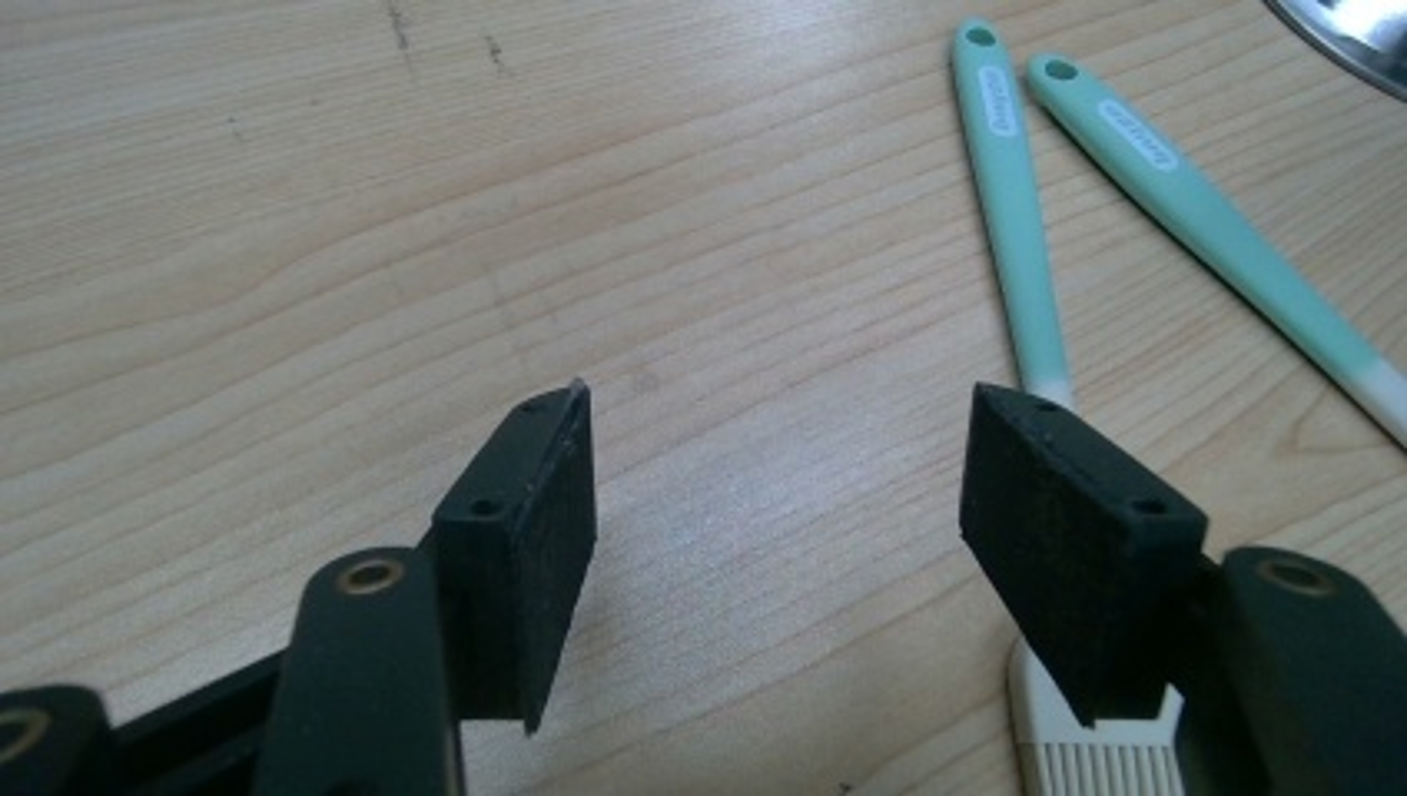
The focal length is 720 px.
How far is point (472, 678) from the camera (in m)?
0.07
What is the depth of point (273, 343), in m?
0.14
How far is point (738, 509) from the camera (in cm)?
13.4
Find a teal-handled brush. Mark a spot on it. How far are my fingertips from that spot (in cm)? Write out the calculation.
Where the fingertips would meet: at (770, 439), depth ≈ 11.2 cm
Teal-handled brush: at (1129, 150), depth ≈ 16.9 cm
Ahead = object depth − fingertip depth = 16.9 − 11.2 = 5.7 cm
Right of the fingertips ≈ 9.1 cm
Down from the fingertips ≈ -6.5 cm
Distance = √(ahead² + right² + down²) = √(5.7² + 9.1² + (-6.5)²) = 12.6 cm
